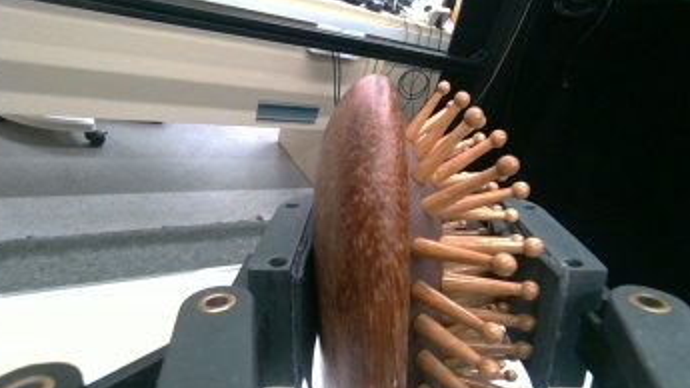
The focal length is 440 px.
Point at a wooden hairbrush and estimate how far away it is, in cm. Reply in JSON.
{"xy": [437, 385], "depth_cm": 8.7}
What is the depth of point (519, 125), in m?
1.395
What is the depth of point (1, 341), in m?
0.287
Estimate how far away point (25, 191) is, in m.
1.325
